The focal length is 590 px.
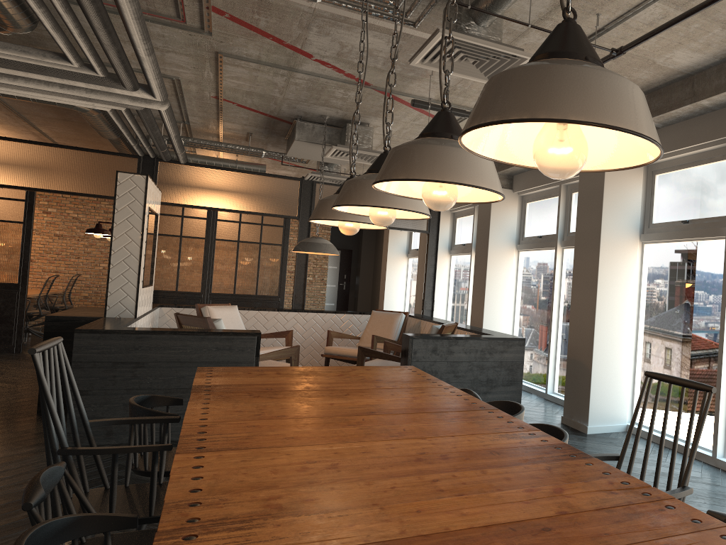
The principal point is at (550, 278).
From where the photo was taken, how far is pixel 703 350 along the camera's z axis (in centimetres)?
502

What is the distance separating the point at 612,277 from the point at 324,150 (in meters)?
3.58

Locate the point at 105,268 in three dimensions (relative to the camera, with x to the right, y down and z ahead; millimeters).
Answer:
(-8613, -191, 11439)

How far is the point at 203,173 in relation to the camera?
811 cm

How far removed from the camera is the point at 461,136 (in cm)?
99

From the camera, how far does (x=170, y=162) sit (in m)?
7.90

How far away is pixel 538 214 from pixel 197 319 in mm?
4225

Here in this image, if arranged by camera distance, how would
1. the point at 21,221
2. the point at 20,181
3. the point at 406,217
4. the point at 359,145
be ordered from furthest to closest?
the point at 21,221
the point at 20,181
the point at 359,145
the point at 406,217

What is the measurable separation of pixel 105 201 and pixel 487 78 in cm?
1106

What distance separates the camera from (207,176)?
8.14 m

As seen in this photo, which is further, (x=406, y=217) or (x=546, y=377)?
(x=546, y=377)

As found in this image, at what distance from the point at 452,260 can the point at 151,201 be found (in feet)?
17.8

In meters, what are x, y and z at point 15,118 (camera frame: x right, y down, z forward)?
(-7.00, -2.09, 7.72)

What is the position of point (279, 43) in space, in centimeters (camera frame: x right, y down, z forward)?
(-212, -184, 462)

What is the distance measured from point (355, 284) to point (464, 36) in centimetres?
1383

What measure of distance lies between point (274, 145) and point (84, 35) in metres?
4.66

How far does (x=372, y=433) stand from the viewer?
6.49 ft

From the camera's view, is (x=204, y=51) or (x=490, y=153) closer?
(x=490, y=153)

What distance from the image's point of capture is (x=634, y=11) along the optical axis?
3725 mm

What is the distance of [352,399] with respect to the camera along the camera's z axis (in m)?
2.53

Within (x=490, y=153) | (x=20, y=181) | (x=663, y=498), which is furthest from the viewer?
(x=20, y=181)

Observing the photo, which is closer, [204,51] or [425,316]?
[204,51]

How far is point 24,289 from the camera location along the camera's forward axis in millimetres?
7996
